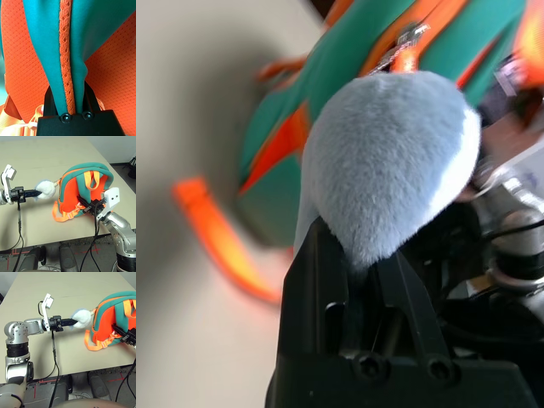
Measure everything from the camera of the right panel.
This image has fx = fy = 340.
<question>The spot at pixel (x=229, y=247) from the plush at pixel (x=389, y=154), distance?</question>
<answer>17.4 cm.</answer>
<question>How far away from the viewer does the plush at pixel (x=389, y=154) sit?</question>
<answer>10.4 cm.</answer>
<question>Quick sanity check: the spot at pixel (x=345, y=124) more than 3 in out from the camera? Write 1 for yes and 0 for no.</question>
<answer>1</answer>
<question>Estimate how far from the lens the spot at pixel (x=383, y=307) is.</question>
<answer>8.6 cm.</answer>
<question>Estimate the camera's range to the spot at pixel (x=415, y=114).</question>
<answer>10.8 cm.</answer>
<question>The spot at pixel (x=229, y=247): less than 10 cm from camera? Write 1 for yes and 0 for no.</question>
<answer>0</answer>
